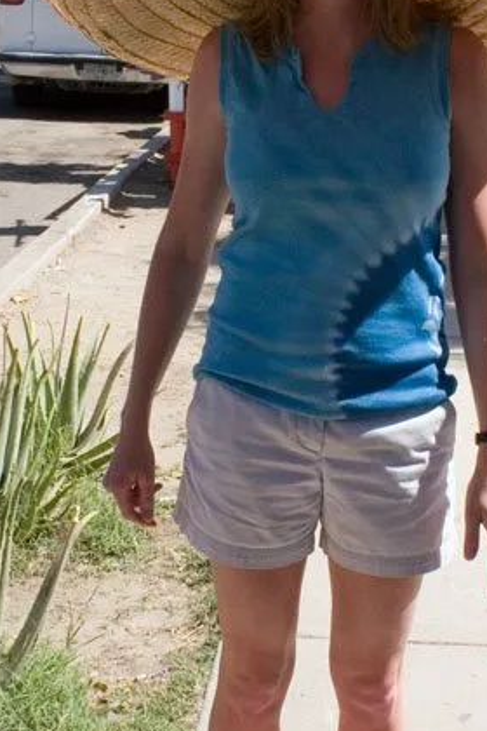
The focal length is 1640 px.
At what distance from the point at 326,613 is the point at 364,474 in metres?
1.98

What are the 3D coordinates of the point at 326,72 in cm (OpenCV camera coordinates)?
(13, -46, 256)

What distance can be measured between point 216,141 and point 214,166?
0.15ft

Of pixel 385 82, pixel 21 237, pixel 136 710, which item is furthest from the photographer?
pixel 21 237

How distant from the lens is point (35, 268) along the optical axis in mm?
8703

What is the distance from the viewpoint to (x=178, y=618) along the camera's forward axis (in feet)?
14.6

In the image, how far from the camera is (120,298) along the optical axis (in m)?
8.27

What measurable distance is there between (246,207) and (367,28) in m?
0.34

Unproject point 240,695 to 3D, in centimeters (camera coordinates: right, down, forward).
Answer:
(0, 55, 273)

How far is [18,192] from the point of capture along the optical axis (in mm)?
11934

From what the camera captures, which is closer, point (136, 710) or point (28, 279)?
point (136, 710)

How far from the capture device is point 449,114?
2557 millimetres

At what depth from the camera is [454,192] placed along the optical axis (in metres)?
2.63

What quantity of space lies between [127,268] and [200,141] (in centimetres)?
639

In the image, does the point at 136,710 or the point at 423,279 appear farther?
the point at 136,710

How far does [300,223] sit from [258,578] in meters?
0.57

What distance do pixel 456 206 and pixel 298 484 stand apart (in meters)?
0.52

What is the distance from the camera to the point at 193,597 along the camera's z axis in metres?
4.58

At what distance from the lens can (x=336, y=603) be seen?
2689 millimetres

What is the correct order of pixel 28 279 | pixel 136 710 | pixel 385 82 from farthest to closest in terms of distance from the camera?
1. pixel 28 279
2. pixel 136 710
3. pixel 385 82

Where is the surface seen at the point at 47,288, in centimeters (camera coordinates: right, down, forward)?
(-101, -40, 850)

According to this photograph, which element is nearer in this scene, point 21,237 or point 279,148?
point 279,148

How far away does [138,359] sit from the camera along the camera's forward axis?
273cm
